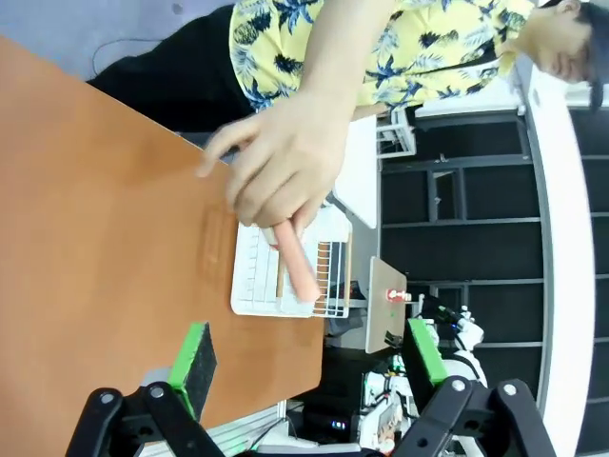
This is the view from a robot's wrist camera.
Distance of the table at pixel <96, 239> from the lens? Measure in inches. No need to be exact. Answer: 18
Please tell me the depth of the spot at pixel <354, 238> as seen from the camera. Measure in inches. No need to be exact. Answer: 160
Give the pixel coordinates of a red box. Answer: no red box in view
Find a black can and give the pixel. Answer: can't see any black can
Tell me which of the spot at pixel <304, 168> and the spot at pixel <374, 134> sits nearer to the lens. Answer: spot at pixel <304, 168>
